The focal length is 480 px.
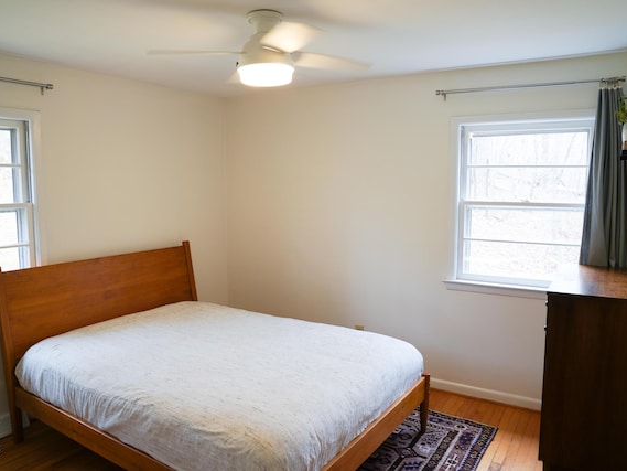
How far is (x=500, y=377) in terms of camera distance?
138 inches

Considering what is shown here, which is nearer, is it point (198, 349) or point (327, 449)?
point (327, 449)

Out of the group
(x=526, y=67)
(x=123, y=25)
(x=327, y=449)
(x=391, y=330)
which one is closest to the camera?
(x=327, y=449)

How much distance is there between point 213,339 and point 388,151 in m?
1.97

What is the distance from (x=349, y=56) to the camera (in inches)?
121

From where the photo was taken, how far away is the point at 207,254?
4.57 m

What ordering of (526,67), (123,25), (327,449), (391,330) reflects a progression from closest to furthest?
(327,449) < (123,25) < (526,67) < (391,330)

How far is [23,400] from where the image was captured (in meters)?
2.90

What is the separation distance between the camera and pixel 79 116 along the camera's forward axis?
137 inches

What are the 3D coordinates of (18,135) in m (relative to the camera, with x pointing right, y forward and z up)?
(-1.97, 3.19, 0.67)

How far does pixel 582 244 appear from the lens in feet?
10.1

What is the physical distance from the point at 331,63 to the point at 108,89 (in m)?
1.95

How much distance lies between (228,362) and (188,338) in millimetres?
540

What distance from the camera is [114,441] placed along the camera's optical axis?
7.62ft

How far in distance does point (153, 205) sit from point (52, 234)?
87cm

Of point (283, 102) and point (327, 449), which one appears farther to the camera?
point (283, 102)

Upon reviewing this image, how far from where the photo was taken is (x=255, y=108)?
4455mm

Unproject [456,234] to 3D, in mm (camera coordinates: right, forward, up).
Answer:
(1089, 3614, 8)

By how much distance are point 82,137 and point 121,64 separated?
2.04 feet

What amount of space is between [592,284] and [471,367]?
52.5 inches

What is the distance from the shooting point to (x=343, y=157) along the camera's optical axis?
4019mm

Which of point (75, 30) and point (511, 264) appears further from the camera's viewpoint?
point (511, 264)

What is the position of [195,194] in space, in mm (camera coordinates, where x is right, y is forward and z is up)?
(-1091, 4402, 377)
